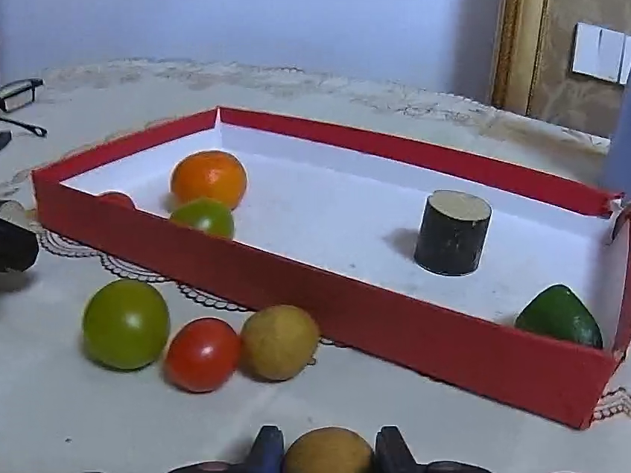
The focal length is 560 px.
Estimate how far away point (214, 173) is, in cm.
30.5
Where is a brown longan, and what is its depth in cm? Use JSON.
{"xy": [330, 471], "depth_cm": 13.0}
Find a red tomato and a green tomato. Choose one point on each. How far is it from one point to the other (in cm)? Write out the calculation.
Red tomato: pixel (203, 352), depth ~ 19.0 cm
Green tomato: pixel (126, 323), depth ~ 19.3 cm
Gap across the image ~ 3.1 cm
Depth gap = 19.3 - 19.0 = 0.3 cm
Distance = sqrt(gap across the image**2 + depth gap**2) = sqrt(3.1**2 + 0.3**2) = 3.1 cm
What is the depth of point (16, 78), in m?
1.19
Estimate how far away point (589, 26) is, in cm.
77.6
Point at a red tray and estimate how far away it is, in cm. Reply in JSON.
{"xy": [380, 317], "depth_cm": 20.9}
